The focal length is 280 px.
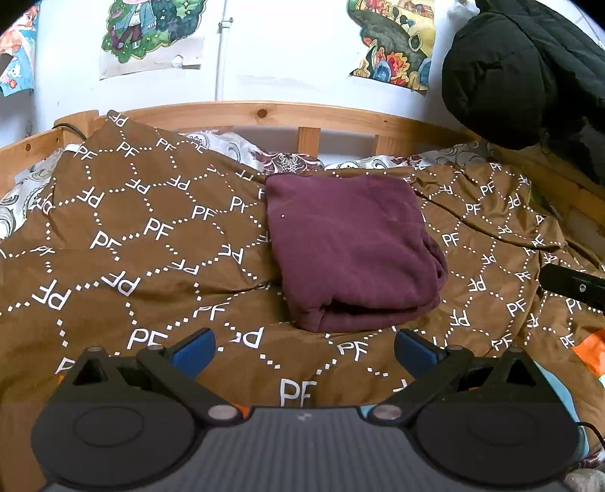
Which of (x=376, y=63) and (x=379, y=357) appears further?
(x=376, y=63)

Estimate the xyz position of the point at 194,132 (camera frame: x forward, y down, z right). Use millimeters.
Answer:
(502, -266, -230)

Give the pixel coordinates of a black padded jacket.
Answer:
[521,68]

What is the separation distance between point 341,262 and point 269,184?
0.681 ft

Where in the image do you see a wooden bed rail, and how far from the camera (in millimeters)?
(264,113), 530 millimeters

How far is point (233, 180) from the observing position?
446 mm

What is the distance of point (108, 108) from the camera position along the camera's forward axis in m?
0.466

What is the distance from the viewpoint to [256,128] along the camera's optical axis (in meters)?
0.555

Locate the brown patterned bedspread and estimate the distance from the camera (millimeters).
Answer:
(143, 242), 287 millimeters

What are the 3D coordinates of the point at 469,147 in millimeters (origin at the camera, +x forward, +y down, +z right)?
(553, -275, 396)

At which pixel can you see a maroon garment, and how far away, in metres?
(351, 249), 0.287 metres

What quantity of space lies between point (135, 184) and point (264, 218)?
0.651ft

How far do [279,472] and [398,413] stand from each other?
32 millimetres

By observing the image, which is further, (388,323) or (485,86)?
(485,86)

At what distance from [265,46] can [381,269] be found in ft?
1.870

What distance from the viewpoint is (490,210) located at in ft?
1.427

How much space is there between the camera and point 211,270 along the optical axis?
30.2 cm

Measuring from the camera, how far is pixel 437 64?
58.1 centimetres

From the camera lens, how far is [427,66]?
1.911 ft

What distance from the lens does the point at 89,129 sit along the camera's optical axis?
0.418 m

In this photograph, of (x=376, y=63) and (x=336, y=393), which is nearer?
(x=336, y=393)
